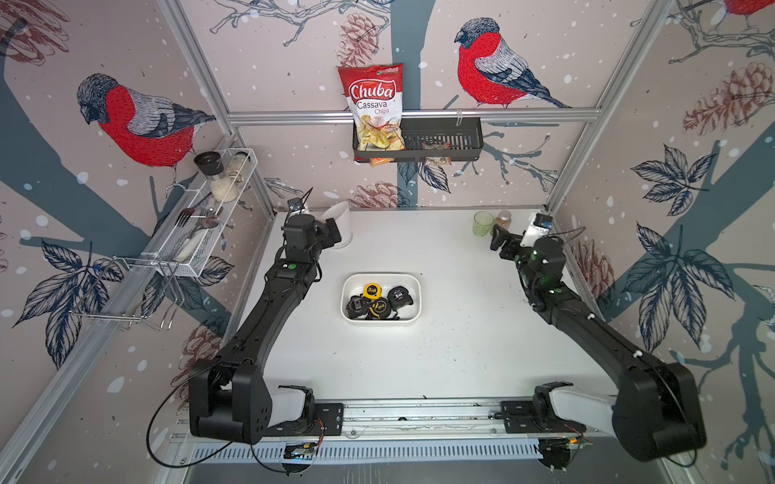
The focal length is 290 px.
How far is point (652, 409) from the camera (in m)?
0.40
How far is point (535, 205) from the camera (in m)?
1.29
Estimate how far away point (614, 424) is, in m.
0.45
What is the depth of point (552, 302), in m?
0.59
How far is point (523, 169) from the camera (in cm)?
117.6
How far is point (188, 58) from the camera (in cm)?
79.5
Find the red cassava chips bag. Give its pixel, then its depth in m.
(375, 95), 0.830 m
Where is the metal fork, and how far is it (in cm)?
(182, 219), 71.1 cm
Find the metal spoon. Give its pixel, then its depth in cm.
(211, 221), 72.1 cm
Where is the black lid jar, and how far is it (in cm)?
(223, 188), 79.3 cm
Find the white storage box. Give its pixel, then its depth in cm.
(352, 284), 95.5 cm
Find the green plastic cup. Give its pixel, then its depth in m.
(483, 220), 1.140 m
